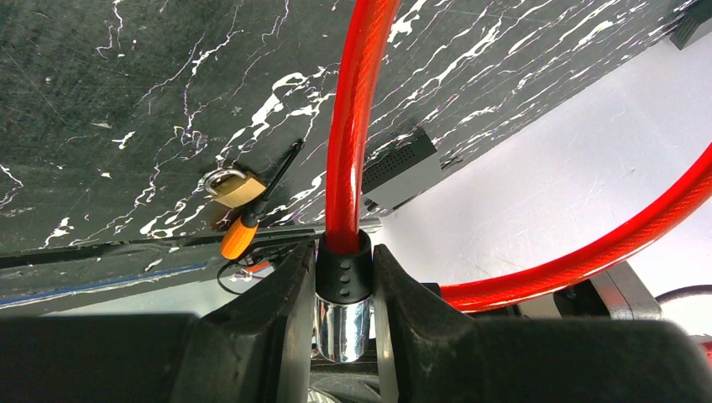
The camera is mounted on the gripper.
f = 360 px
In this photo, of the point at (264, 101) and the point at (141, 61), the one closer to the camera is the point at (141, 61).
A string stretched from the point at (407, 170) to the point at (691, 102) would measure 488 mm.
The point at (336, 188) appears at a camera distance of 119 mm.
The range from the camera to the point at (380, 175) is 434 mm.
